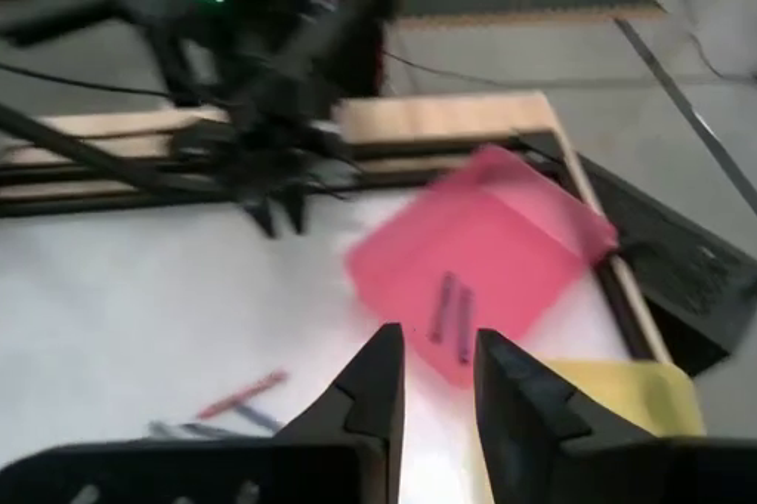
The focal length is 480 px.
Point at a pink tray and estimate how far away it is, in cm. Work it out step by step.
Position in the image: (497, 234)
Edge pixels: (421, 196), (539, 316)
Apparent span = √((539 − 421)² + (316 − 196)²) = 168 px
True span ≈ 20.4 cm
Distance from the camera = focal length × true span ÷ apparent span = 480 × 20.4 ÷ 168 = 58.3 cm
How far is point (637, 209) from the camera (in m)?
1.043
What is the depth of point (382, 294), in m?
0.565
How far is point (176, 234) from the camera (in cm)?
59.4
